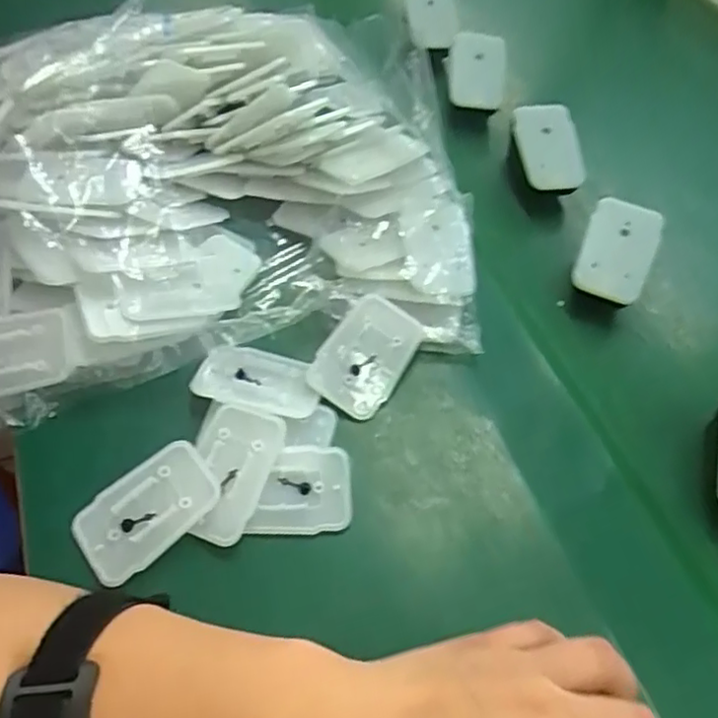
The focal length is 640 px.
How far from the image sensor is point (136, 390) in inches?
13.91

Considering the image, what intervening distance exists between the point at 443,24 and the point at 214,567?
1.569ft

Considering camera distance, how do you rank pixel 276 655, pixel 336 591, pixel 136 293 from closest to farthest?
pixel 276 655, pixel 336 591, pixel 136 293

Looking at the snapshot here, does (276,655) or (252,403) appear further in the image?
(252,403)

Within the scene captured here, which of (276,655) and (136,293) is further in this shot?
(136,293)

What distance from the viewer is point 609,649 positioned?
25.2 centimetres

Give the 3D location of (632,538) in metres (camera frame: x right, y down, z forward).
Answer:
(0.144, 0.094, 0.337)

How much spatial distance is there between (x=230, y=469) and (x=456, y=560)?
0.400 ft

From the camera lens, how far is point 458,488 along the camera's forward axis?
33.5cm

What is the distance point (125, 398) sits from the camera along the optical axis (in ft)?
1.166

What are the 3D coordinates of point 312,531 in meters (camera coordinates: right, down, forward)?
(-0.023, 0.086, 0.318)

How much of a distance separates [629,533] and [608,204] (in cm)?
19.8

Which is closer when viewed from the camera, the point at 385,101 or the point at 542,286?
the point at 542,286

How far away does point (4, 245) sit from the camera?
364mm

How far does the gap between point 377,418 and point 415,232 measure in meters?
0.108

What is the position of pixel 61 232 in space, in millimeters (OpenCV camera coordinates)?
(-165, -70, 355)

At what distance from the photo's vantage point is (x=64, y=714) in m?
0.217

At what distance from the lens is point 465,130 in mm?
502

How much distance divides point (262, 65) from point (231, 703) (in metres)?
0.363

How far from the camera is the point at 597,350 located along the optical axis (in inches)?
15.59

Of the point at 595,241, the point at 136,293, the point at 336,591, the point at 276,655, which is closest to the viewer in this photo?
the point at 276,655

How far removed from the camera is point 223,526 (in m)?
0.311

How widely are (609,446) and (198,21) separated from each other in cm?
36.1
